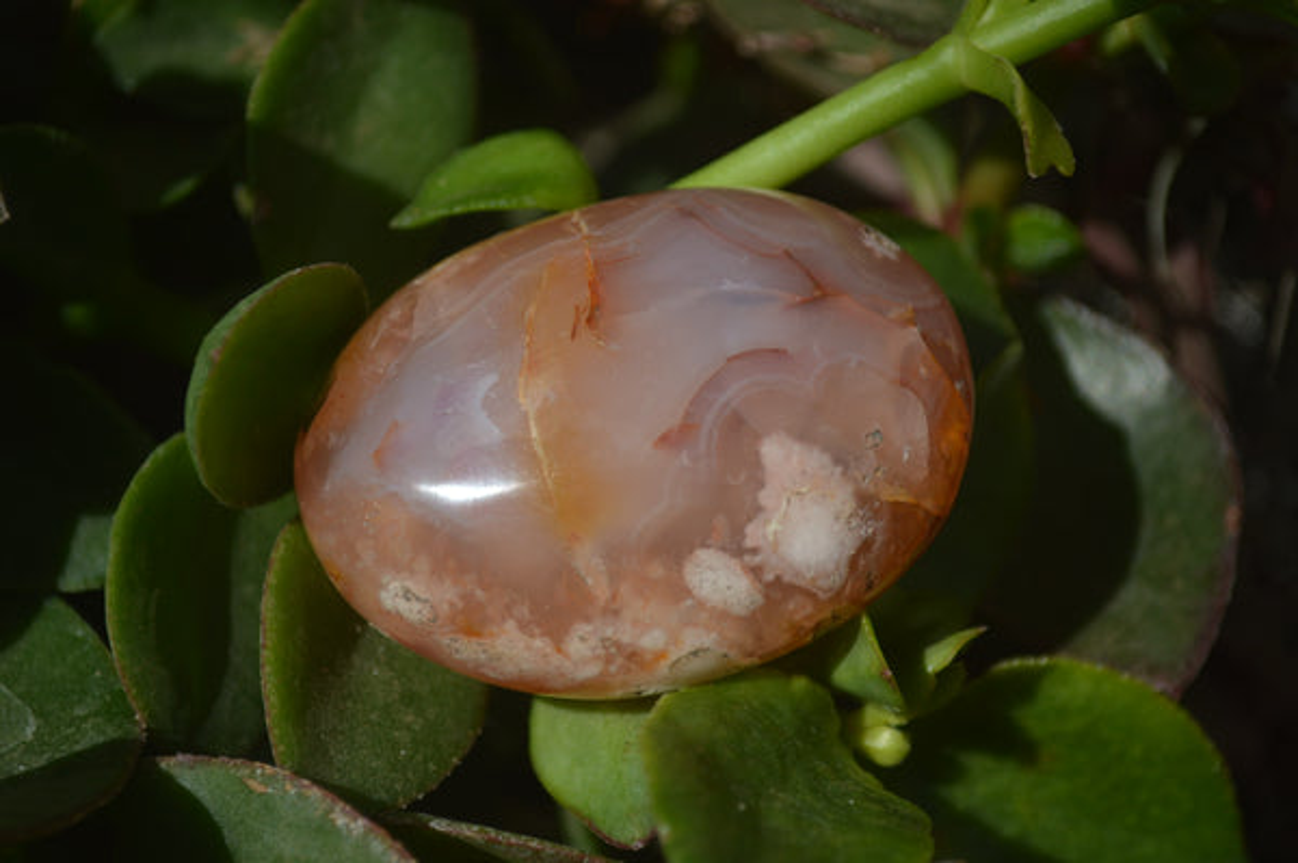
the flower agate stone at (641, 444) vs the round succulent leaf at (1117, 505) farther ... the round succulent leaf
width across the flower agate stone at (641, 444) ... 0.040 metres
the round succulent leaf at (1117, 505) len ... 0.039 metres
